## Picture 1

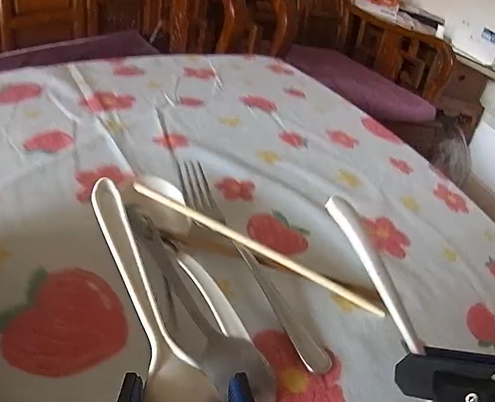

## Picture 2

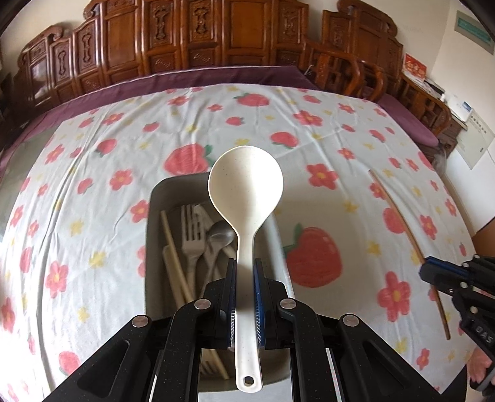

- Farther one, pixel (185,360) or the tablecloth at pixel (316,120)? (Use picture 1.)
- The tablecloth at pixel (316,120)
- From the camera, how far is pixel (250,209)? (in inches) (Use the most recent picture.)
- 5.7 inches
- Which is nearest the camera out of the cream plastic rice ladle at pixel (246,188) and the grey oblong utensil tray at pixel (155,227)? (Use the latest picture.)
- The cream plastic rice ladle
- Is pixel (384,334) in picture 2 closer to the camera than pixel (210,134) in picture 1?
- Yes
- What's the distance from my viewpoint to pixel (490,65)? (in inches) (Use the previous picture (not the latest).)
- 56.7 inches
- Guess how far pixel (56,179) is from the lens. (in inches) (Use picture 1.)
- 12.0 inches
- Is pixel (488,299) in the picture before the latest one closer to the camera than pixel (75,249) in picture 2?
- No
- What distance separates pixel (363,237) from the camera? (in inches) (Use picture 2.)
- 9.6 inches
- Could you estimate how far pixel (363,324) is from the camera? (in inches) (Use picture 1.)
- 9.8 inches
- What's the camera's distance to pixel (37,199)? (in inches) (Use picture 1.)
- 11.0 inches
